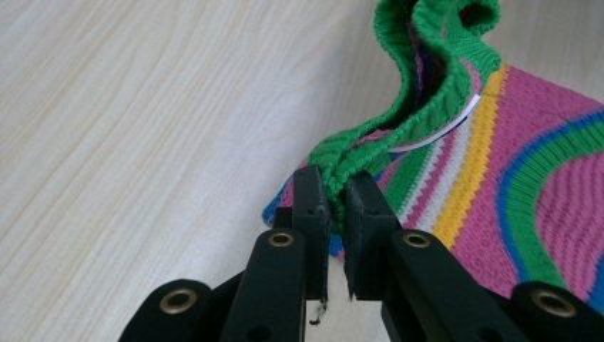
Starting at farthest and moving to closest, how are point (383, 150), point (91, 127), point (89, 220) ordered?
point (91, 127), point (89, 220), point (383, 150)

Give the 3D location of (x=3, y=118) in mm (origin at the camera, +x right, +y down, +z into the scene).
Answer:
(-207, -36, 213)

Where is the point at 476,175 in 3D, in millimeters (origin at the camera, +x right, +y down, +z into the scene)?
(103, 3, 182)

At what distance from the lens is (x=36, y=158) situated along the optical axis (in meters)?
0.203

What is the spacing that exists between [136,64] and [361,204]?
0.713 ft

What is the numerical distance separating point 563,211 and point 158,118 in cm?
25.6

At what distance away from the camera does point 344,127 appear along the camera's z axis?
0.204m

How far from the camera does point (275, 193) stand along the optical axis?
7.50 inches

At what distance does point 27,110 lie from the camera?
21.5 centimetres

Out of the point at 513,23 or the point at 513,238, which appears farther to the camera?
the point at 513,23

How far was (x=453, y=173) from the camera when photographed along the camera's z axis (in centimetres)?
18.3

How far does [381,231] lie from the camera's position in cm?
7.6

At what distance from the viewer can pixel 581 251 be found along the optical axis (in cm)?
17.0

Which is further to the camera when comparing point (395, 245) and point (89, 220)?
point (89, 220)

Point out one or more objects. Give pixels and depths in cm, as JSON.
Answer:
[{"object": "knit", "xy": [497, 177], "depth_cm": 18.2}]

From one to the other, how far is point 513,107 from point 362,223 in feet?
0.576

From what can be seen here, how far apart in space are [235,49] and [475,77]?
177mm

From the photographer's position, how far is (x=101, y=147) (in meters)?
0.204
